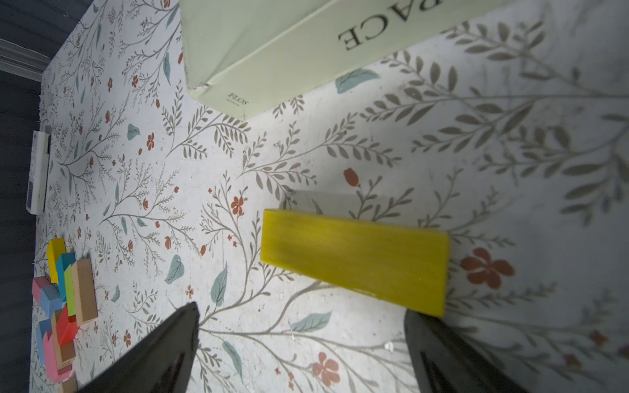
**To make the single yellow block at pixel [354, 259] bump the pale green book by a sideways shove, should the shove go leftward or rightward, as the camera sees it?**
Leftward.

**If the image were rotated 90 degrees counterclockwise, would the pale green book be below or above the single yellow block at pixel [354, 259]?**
Below.

